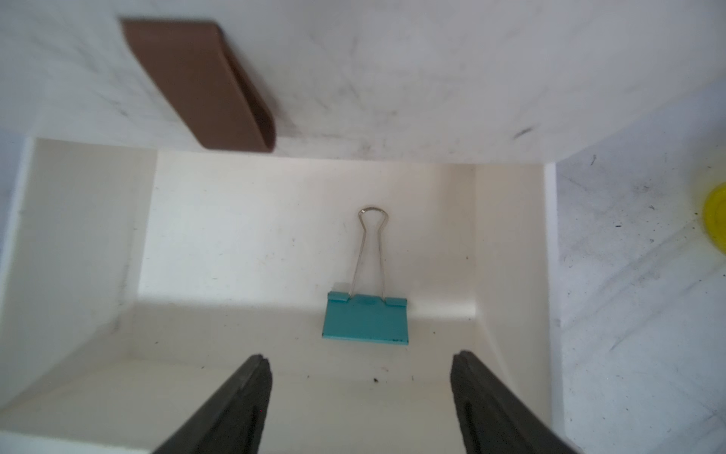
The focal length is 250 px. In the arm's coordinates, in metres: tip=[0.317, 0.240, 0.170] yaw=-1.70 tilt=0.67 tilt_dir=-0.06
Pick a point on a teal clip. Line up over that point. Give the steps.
Teal clip: at (365, 320)
Where the gripper would land: (365, 334)
Offset right in the picture ≈ 0.000 m
Offset up in the picture ≈ 0.007 m
Picture right, in the arm's axes = (cos(yaw), sin(yaw)) = (cos(-1.70), sin(-1.70)) = (-0.129, -0.992)
Picture up, in the arm's axes = (-sin(yaw), cos(yaw)) = (0.992, -0.129)
Move = offset right × picture right + offset up × picture up = 0.000 × (-0.129, -0.992) + 0.007 × (0.992, -0.129) = (0.007, -0.001) m
Target = tip + move = (0.317, 0.240) + (0.007, -0.001) = (0.324, 0.239) m
Length of the move = √(0.007² + (-0.001)²) = 0.007 m
Lined up before the move (within 0.02 m)? 0.007 < 0.02, so yes
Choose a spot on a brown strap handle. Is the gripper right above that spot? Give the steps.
Brown strap handle: at (200, 86)
Where the gripper would land: (365, 334)
Offset right in the picture ≈ -0.036 m
Offset up in the picture ≈ 0.072 m
Picture right, in the arm's axes = (cos(yaw), sin(yaw)) = (cos(-1.70), sin(-1.70)) = (-0.129, -0.992)
Picture up, in the arm's axes = (-sin(yaw), cos(yaw)) = (0.992, -0.129)
Move = offset right × picture right + offset up × picture up = -0.036 × (-0.129, -0.992) + 0.072 × (0.992, -0.129) = (0.076, 0.026) m
Target = tip + move = (0.317, 0.240) + (0.076, 0.026) = (0.393, 0.266) m
Length of the move = √(0.076² + 0.026²) = 0.080 m
Lined up (within 0.02 m)? 0.080 ≥ 0.02, so no
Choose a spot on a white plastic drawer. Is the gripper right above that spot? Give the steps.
White plastic drawer: at (98, 235)
Where the gripper would land: (365, 334)
Offset right in the picture ≈ -0.152 m
Offset up in the picture ≈ 0.052 m
Picture right, in the arm's axes = (cos(yaw), sin(yaw)) = (cos(-1.70), sin(-1.70)) = (-0.129, -0.992)
Picture up, in the arm's axes = (-sin(yaw), cos(yaw)) = (0.992, -0.129)
Move = offset right × picture right + offset up × picture up = -0.152 × (-0.129, -0.992) + 0.052 × (0.992, -0.129) = (0.071, 0.144) m
Target = tip + move = (0.317, 0.240) + (0.071, 0.144) = (0.388, 0.384) m
Length of the move = √(0.071² + 0.144²) = 0.161 m
Lined up (within 0.02 m)? 0.161 ≥ 0.02, so no
